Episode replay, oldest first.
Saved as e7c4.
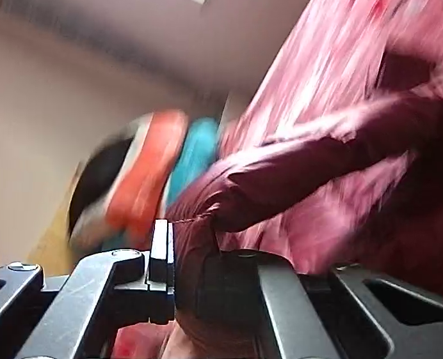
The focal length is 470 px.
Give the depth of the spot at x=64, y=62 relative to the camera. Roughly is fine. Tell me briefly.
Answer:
278 centimetres, roughly.
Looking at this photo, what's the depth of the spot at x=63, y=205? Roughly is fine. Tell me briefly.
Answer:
About 208 centimetres.
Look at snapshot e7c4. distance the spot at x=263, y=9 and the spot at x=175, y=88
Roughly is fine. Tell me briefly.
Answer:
roughly 70 centimetres
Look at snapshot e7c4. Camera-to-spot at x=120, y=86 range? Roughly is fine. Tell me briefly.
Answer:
Close to 280 centimetres.
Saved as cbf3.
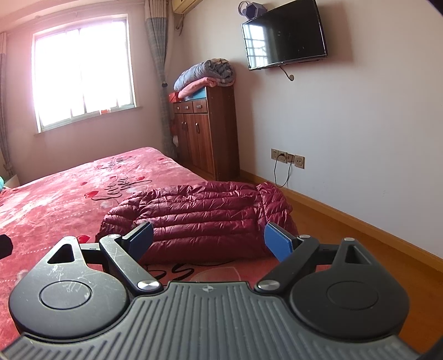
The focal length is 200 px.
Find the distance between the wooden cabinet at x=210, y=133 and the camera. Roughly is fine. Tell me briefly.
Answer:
Depth: 177 centimetres.
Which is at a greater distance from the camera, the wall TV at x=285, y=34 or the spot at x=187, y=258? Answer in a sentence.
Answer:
I'd go with the wall TV at x=285, y=34.
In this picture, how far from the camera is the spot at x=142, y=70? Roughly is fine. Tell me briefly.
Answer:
Somewhere near 218 centimetres.
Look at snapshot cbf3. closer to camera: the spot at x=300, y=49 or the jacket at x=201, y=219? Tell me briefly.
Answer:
Closer: the jacket at x=201, y=219
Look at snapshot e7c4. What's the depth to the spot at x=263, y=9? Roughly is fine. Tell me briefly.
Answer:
About 253 centimetres from the camera.
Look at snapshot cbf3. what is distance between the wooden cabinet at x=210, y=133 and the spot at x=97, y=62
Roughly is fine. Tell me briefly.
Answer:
Estimated: 175 centimetres.
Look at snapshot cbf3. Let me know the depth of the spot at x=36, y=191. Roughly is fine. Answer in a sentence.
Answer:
The spot at x=36, y=191 sits about 105 centimetres away.
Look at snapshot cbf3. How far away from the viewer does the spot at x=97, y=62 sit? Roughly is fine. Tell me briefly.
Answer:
Depth: 194 centimetres.
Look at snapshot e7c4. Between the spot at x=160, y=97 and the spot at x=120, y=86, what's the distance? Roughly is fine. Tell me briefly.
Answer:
Roughly 27 centimetres in a straight line.
